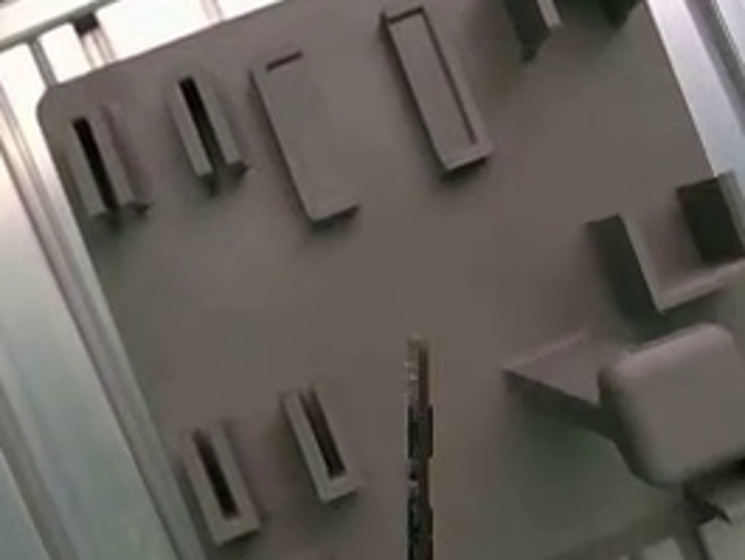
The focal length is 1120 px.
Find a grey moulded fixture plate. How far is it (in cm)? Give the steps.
Pixel: (442, 147)
Opposite edges: (150, 403), (726, 176)
Apparent size = √((726 − 150)² + (403 − 176)²) = 619 px
True size ≈ 19.9 cm
Distance from the camera = focal length × true size ÷ apparent size = 1120 × 19.9 ÷ 619 = 36.0 cm
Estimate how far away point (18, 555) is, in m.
0.38
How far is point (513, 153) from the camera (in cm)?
37.7
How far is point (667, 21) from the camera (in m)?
0.39
